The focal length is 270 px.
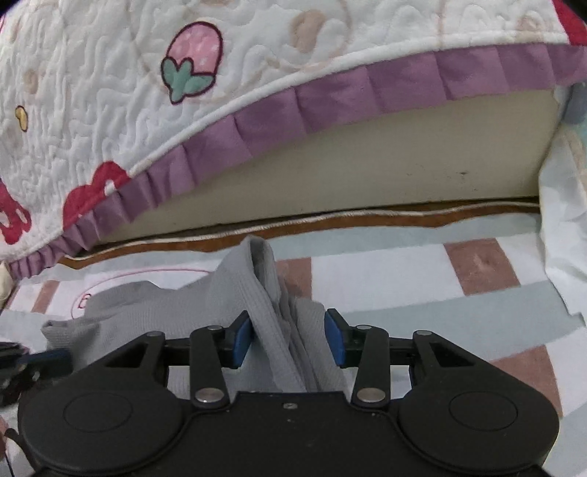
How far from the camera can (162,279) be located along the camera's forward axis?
0.963 feet

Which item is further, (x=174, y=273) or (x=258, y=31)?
(x=174, y=273)

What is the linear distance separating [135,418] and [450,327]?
0.220m

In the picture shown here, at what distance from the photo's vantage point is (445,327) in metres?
0.189

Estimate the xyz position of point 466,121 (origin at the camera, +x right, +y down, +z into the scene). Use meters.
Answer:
(0.178, -0.134, 0.208)

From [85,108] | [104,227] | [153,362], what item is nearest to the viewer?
[153,362]

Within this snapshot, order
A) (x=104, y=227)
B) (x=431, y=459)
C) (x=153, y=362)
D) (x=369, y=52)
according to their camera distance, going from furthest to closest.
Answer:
(x=104, y=227) → (x=369, y=52) → (x=153, y=362) → (x=431, y=459)

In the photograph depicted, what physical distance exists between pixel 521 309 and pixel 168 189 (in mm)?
375

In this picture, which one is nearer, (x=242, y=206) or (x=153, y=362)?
(x=153, y=362)

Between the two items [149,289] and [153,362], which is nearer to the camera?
[153,362]

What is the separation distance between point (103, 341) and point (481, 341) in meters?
0.306

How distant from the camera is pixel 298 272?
0.262 m

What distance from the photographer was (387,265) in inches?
9.68

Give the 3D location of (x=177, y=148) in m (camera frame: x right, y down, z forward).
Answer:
(-0.111, -0.105, 0.240)

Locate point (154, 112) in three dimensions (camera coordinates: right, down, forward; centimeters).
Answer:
(-13.1, -13.9, 21.7)

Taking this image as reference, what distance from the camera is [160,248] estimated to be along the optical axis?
335 mm

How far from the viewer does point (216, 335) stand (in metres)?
0.095

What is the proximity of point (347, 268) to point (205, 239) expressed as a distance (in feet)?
0.577

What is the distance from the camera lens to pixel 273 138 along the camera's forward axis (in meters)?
0.224

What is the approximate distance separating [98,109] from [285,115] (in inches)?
8.15

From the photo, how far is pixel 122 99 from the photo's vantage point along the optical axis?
0.678 ft

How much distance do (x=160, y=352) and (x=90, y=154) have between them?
0.991 ft

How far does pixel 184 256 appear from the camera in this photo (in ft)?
1.026
